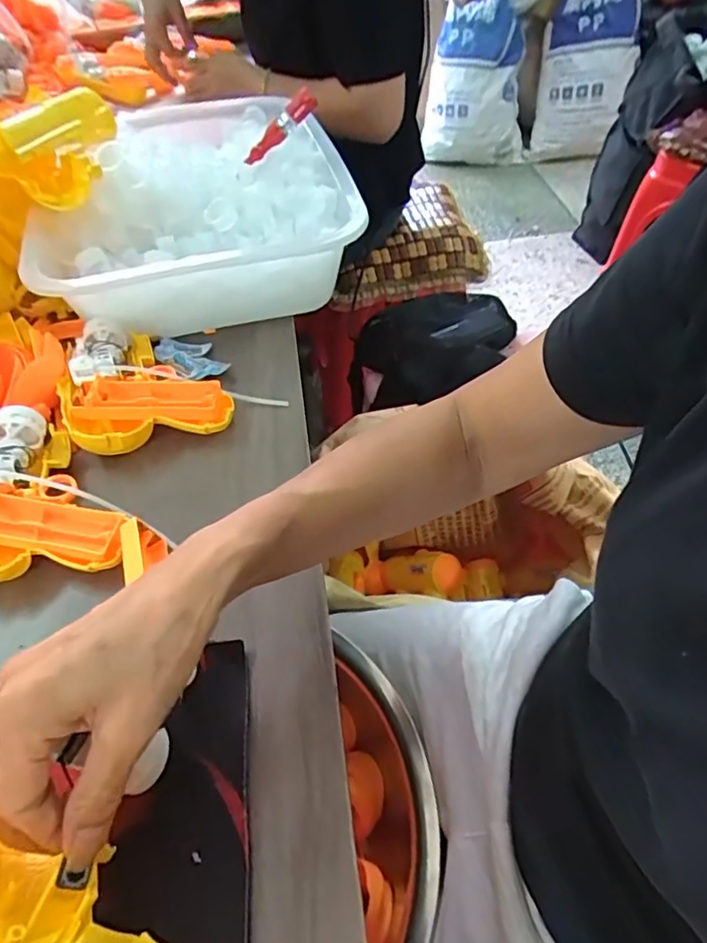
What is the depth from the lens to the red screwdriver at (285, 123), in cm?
58.4
